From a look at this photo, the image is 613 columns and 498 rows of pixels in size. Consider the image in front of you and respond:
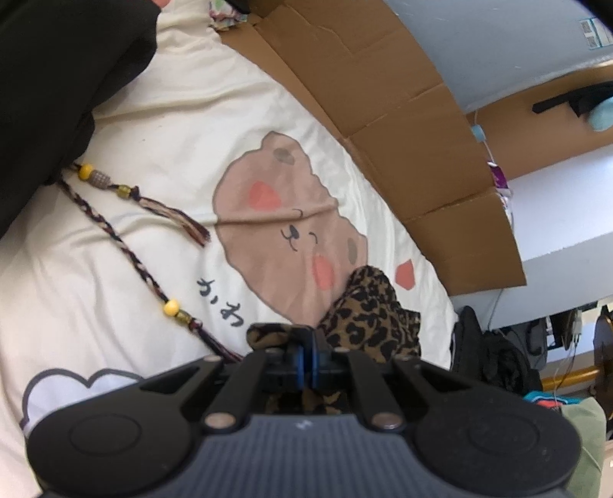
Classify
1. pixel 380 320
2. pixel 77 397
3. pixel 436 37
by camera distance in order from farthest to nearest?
pixel 436 37, pixel 380 320, pixel 77 397

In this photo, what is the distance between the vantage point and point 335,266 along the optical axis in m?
0.339

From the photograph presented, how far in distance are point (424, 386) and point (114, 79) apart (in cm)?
24.0

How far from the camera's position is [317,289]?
305 millimetres

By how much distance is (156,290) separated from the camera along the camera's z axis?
176 mm

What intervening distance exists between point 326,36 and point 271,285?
493 mm

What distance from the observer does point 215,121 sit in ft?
0.835

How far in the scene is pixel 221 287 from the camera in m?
0.216

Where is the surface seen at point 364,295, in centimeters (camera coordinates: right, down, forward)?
(6.4, 3.1, 30.4)

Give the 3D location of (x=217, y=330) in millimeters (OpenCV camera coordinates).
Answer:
(-65, 47, 202)

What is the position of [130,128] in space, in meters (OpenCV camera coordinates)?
(-0.148, -0.117, 0.188)

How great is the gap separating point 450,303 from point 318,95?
54.5 cm

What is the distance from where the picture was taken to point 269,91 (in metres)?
0.329

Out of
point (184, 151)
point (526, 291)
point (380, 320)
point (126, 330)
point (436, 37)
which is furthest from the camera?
point (526, 291)

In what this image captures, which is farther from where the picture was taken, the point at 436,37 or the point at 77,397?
the point at 436,37

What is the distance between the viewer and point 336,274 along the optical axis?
33.8 centimetres

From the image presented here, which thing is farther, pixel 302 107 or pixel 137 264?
pixel 302 107

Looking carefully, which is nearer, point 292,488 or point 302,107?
point 292,488

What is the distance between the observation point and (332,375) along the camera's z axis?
9.8 centimetres

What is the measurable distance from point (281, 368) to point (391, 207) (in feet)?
1.808

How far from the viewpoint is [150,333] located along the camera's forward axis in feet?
0.537

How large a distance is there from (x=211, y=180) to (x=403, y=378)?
0.224 meters

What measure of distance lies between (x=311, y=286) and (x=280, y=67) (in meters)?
0.438
